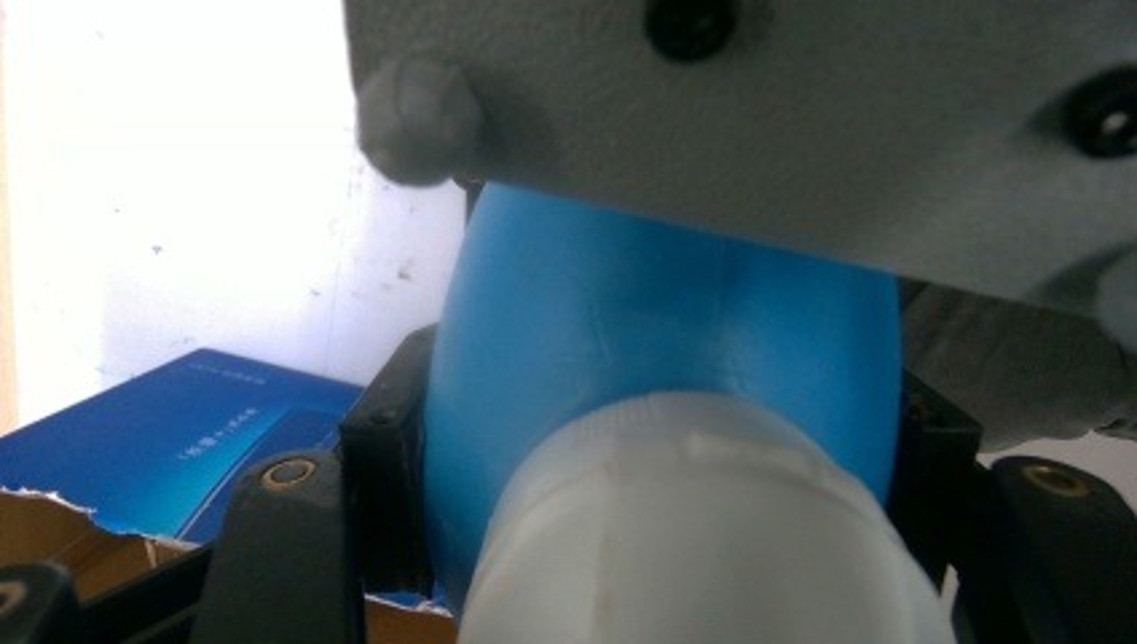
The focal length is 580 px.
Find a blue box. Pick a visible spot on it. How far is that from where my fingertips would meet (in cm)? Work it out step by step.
Where the fingertips would meet: at (622, 356), depth: about 11.2 cm
Blue box: at (172, 436), depth: about 28.2 cm
Forward = object depth - fingertip depth = 28.2 - 11.2 = 17.0 cm
Right of the fingertips: about -20.3 cm
Down from the fingertips: about 4.9 cm
Straight-line distance = sqrt(forward^2 + right^2 + down^2) = sqrt(17.0^2 + (-20.3)^2 + 4.9^2) = 26.9 cm
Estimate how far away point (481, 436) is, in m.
0.07
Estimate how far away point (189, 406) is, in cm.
30.9
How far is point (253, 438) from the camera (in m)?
0.29
